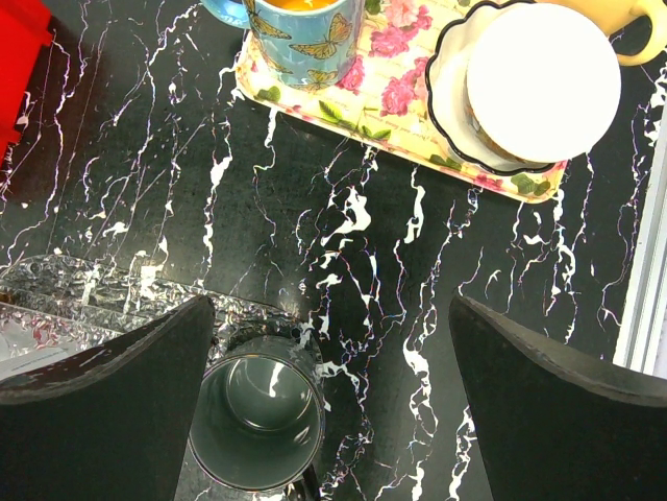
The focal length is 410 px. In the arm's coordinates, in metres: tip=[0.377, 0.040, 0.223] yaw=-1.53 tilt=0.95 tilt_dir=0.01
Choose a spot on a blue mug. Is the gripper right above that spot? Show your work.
Blue mug: at (306, 46)
Going straight down, the gripper lands at: (327, 297)
Error right in the image ≈ -0.014 m
Error up in the image ≈ 0.173 m
Image right, in the arm's axes = (cos(yaw), sin(yaw)) = (cos(-1.53), sin(-1.53)) = (0.041, -0.999)
Image up, in the arm's axes = (-sin(yaw), cos(yaw)) = (0.999, 0.041)
Move = error right × image right + error up × image up = -0.014 × (0.041, -0.999) + 0.173 × (0.999, 0.041) = (0.172, 0.021) m
New position = tip + move = (0.377, 0.040) + (0.172, 0.021) = (0.549, 0.061) m
Length of the move = √(0.172² + 0.021²) = 0.173 m
Lined up (within 0.02 m)? 0.173 ≥ 0.02, so no
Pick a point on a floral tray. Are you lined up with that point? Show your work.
Floral tray: at (388, 119)
Going straight down, the gripper lands at: (327, 297)
Error right in the image ≈ 0.054 m
Error up in the image ≈ 0.156 m
Image right, in the arm's axes = (cos(yaw), sin(yaw)) = (cos(-1.53), sin(-1.53)) = (0.041, -0.999)
Image up, in the arm's axes = (-sin(yaw), cos(yaw)) = (0.999, 0.041)
Move = error right × image right + error up × image up = 0.054 × (0.041, -0.999) + 0.156 × (0.999, 0.041) = (0.158, -0.048) m
New position = tip + move = (0.377, 0.040) + (0.158, -0.048) = (0.535, -0.008) m
Length of the move = √(0.158² + (-0.048)²) = 0.165 m
Lined up (within 0.02 m)? 0.165 ≥ 0.02, so no
